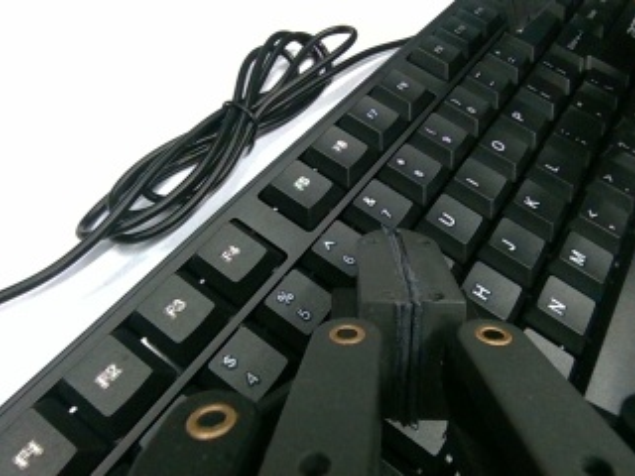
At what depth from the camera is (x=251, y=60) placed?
0.558 feet

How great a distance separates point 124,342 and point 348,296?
0.172 feet

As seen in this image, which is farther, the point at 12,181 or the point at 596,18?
the point at 596,18

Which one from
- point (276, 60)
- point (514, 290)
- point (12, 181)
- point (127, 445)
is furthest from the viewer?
point (276, 60)

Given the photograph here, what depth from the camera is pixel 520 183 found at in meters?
0.140

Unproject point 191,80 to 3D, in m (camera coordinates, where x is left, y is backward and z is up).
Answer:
(0.051, -0.180, 0.064)

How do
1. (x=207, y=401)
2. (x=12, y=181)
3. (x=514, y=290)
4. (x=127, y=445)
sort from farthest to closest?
(x=12, y=181), (x=514, y=290), (x=127, y=445), (x=207, y=401)

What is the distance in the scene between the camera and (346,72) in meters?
0.185

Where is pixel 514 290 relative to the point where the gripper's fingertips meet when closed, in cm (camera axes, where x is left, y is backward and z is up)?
(-3.4, -0.1, -0.7)

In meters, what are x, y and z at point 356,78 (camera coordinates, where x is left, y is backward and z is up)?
(-0.017, -0.183, 0.068)

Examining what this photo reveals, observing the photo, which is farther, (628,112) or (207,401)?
(628,112)

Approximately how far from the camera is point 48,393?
0.321ft

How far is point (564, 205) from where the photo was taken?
0.129m

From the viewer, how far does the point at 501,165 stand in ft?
0.451

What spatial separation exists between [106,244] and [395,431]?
0.339ft

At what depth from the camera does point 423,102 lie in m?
0.152

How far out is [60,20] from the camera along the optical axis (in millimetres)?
196

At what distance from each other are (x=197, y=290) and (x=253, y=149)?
0.070 metres

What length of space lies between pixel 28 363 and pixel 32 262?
0.031 m

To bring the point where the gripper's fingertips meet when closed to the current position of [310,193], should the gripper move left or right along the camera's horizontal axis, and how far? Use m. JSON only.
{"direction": "left", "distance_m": 0.021}

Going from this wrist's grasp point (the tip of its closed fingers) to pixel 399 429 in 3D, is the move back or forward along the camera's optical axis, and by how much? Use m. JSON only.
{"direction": "back", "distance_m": 0.029}

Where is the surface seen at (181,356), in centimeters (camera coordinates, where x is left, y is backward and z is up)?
(3.1, -10.2, -2.7)

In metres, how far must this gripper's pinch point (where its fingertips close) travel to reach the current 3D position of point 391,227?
0.014

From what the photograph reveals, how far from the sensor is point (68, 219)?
5.64 inches

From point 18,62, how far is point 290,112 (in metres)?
0.110
